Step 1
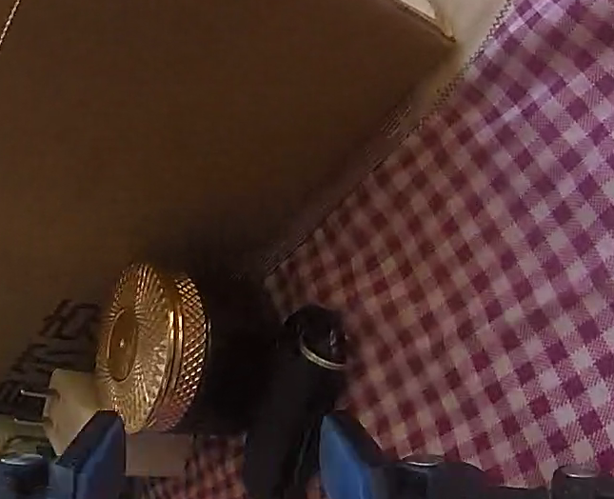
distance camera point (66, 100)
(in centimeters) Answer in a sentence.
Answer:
The range from the camera to point (66, 100) is 16.4 cm.
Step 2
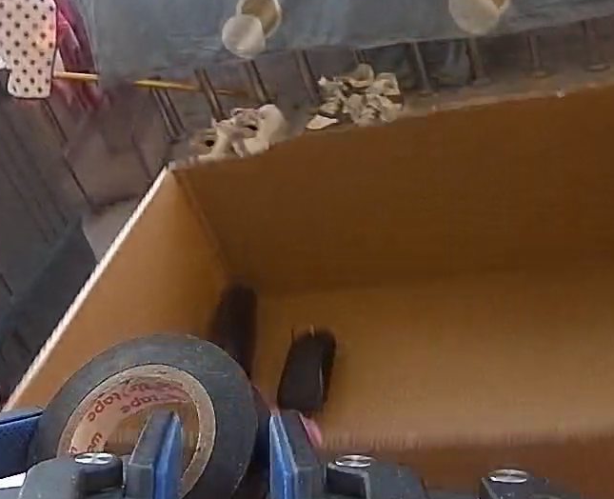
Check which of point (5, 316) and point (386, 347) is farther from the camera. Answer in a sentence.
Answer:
From the camera's viewpoint, the farther of point (5, 316) and point (386, 347) is point (5, 316).
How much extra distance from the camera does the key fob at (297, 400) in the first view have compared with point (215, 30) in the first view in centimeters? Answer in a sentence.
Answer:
The extra depth of the key fob at (297, 400) in the first view over point (215, 30) in the first view is 3.1 cm.
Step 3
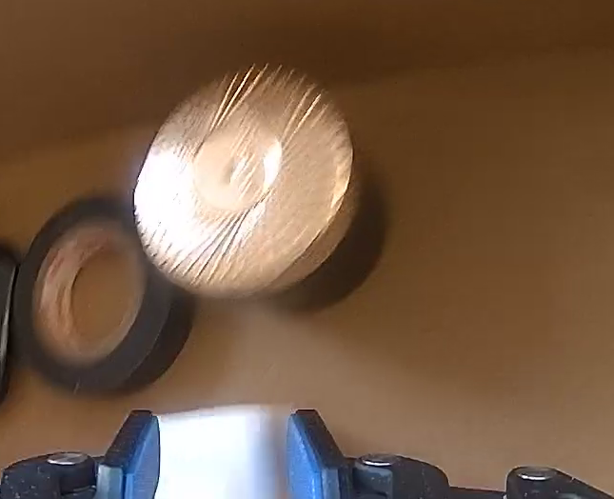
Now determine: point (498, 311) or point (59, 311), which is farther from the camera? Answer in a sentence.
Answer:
Ranking point (498, 311) and point (59, 311) by depth, the farther comes out as point (59, 311).
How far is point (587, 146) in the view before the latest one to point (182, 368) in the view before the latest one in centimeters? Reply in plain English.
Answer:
Straight-line distance, point (587, 146) in the view before the latest one to point (182, 368) in the view before the latest one: 27.3 cm.
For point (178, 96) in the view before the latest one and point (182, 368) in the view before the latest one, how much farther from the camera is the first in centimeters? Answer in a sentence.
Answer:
The extra depth of point (178, 96) in the view before the latest one over point (182, 368) in the view before the latest one is 170.9 cm.
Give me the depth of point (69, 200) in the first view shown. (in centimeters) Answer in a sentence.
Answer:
The distance between the lens and point (69, 200) in the first view shown is 19.5 cm.
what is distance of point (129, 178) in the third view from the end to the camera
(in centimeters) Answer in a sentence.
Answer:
The camera sees point (129, 178) in the third view from the end at a depth of 19.4 cm.
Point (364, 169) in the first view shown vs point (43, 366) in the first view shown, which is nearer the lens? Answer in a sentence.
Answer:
Between point (43, 366) in the first view shown and point (364, 169) in the first view shown, the nearer to the camera turns out to be point (364, 169) in the first view shown.
